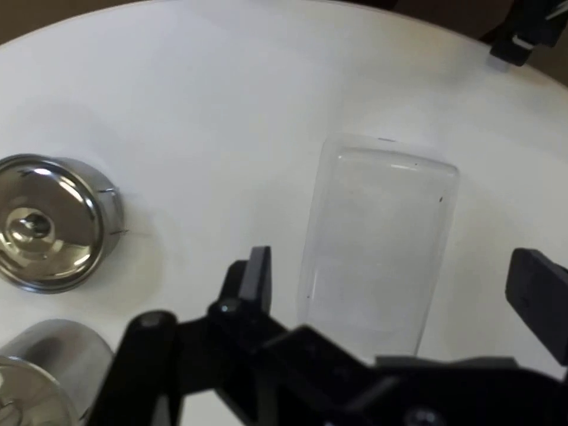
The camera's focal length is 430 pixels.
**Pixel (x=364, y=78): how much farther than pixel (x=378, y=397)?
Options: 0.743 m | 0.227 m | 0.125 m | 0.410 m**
0.227 m

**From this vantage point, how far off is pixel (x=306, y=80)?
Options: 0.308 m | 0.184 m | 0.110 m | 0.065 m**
0.308 m

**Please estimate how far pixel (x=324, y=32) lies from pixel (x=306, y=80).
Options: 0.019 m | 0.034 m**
0.034 m

